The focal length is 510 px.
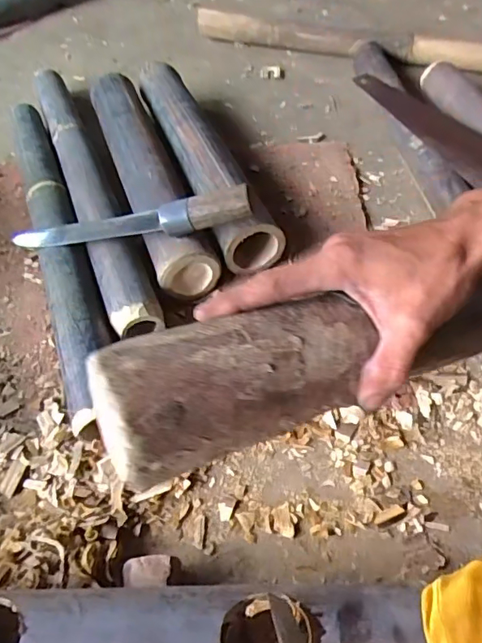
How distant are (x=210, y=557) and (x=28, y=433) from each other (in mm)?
224

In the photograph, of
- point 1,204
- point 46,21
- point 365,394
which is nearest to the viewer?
point 365,394

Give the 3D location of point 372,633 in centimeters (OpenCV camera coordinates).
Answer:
(9.1, 21.5, 35.0)

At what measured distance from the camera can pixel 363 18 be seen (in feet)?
3.677

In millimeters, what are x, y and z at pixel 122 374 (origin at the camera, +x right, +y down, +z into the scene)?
(-56, 25, 239)

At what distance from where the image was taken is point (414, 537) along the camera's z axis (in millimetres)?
468

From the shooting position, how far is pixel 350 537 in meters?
0.470

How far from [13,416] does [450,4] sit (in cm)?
110.8

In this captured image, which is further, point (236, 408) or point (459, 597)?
point (459, 597)

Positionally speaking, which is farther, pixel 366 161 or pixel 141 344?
pixel 366 161

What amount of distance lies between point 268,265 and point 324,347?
0.388 m

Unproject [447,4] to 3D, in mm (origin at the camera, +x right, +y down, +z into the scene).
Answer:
(415, -637, 1021)

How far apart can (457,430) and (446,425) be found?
0.011 m

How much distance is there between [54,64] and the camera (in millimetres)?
1058

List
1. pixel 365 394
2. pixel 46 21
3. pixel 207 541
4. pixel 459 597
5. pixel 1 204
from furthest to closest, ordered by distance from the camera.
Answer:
pixel 46 21, pixel 1 204, pixel 207 541, pixel 459 597, pixel 365 394

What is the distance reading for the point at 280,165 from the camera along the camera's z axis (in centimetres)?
79.0

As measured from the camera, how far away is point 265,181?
761mm

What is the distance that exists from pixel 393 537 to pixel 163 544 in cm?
21.4

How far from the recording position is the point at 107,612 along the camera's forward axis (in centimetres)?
35.5

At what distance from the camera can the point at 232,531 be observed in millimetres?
478

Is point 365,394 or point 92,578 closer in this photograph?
point 365,394

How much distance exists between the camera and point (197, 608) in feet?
1.182

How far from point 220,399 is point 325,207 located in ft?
1.760
